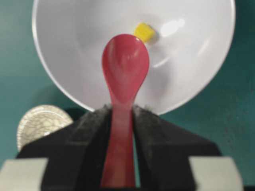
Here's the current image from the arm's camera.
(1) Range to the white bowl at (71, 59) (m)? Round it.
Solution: 0.22 m.
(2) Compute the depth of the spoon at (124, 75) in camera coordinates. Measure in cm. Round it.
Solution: 18 cm.
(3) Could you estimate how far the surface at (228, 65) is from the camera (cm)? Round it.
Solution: 25 cm.
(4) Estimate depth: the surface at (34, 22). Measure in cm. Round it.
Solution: 20 cm.
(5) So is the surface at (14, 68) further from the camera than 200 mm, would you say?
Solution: Yes.
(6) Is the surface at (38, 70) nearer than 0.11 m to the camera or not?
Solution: No.
